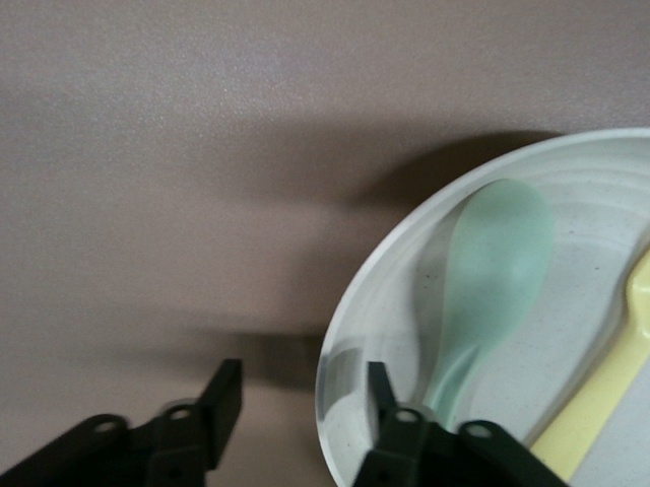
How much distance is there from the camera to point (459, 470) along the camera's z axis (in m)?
0.102

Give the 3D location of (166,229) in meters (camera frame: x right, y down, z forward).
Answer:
(-0.063, -0.007, 0.154)

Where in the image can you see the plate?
(589, 213)

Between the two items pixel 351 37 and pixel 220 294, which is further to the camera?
pixel 220 294

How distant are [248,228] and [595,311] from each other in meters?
0.147

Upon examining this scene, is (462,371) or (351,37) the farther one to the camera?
(462,371)

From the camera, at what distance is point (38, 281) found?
159 millimetres

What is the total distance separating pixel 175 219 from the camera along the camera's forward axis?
0.501 ft

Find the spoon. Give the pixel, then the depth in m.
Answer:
[498, 273], 0.147 m

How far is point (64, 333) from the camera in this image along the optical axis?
166 mm

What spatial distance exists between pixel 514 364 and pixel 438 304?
1.77 inches

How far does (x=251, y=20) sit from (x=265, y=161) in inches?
1.87

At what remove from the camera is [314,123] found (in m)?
0.143

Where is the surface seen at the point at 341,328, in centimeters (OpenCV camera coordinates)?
(0.5, 3.1, 15.1)

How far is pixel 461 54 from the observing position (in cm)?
13.7

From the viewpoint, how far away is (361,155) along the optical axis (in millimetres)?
147

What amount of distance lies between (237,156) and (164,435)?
0.310 ft

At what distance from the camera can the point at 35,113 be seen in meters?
0.141

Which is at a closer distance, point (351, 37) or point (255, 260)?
point (351, 37)
